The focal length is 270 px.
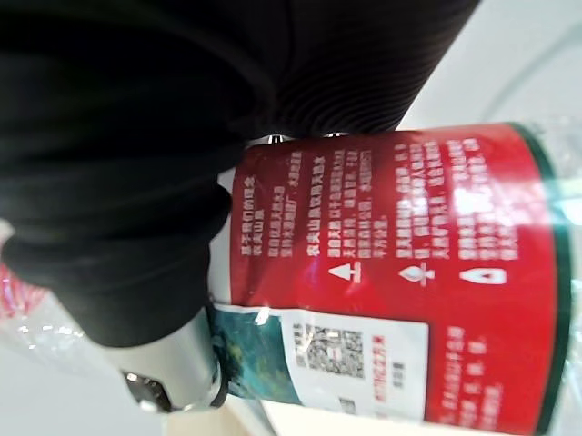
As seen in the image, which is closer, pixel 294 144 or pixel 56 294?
pixel 56 294

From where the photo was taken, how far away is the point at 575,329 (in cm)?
4.8

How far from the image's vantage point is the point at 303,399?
69 millimetres

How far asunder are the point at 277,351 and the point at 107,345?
0.038 metres

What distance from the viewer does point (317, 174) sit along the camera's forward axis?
6.6cm

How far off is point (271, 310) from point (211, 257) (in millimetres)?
20

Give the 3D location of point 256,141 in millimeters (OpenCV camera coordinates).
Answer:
(-8, -27, 82)

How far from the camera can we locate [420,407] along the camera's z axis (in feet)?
0.192

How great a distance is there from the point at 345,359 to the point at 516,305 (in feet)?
0.112

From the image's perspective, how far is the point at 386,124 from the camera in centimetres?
8.1

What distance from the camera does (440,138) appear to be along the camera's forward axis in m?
0.062

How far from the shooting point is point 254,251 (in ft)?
0.218

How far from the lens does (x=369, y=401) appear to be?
0.203 feet

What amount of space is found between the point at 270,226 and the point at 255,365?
0.035m

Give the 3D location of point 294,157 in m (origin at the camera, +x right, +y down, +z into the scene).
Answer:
(0.003, -0.018, 0.069)

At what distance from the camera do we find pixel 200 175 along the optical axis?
1.94 inches

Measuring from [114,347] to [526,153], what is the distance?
9.7 centimetres

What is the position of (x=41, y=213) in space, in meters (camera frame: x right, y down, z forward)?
(-0.037, -0.003, 0.041)

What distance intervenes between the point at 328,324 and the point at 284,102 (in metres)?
0.051
